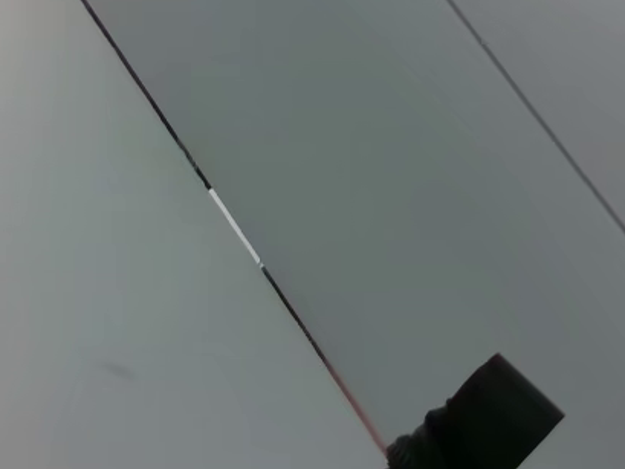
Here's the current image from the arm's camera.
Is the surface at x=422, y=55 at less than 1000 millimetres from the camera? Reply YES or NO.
YES.
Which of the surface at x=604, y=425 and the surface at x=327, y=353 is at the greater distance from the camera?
The surface at x=327, y=353.
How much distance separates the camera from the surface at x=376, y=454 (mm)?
864 millimetres.
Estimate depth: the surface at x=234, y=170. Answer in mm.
863 millimetres.
